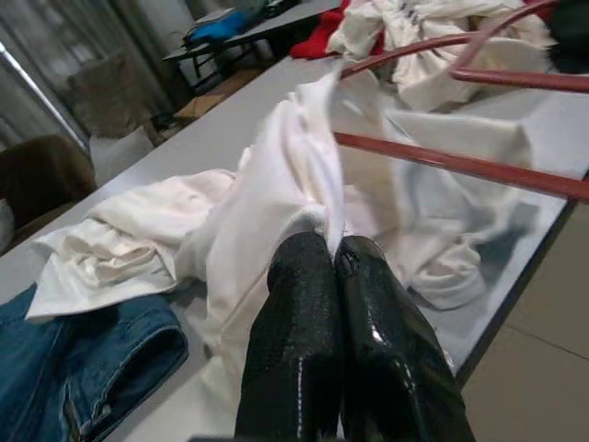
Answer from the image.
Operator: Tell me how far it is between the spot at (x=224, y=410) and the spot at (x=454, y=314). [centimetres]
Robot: 15.4
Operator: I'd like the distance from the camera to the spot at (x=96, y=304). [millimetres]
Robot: 308
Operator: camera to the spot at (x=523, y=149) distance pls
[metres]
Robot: 0.220
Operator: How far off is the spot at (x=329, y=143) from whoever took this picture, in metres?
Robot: 0.131
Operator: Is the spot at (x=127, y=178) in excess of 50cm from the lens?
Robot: Yes
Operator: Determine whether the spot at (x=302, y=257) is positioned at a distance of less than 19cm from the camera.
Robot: Yes
